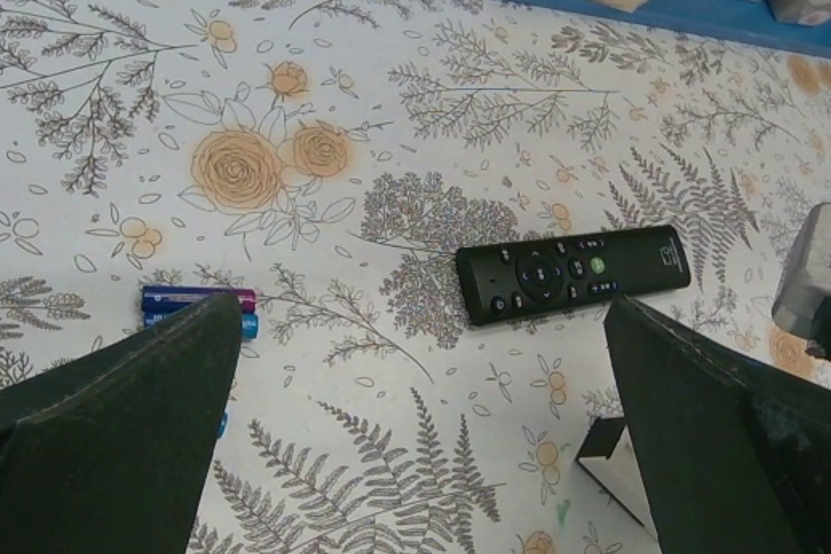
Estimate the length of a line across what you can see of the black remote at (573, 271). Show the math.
True span ≈ 3.7 cm
Opposite edges: (567, 236), (579, 305)
Apparent span = √((579 - 567)² + (305 - 236)²) = 70 px
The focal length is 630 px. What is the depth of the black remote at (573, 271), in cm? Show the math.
Distance from the camera = focal length · true span / apparent span = 630 · 3.7 / 70 = 33.3 cm
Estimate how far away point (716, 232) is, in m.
0.417
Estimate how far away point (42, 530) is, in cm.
7.5
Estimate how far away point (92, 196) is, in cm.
24.8
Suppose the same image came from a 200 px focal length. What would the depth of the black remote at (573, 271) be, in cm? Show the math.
Distance from the camera = focal length · true span / apparent span = 200 · 3.7 / 70 = 10.6 cm
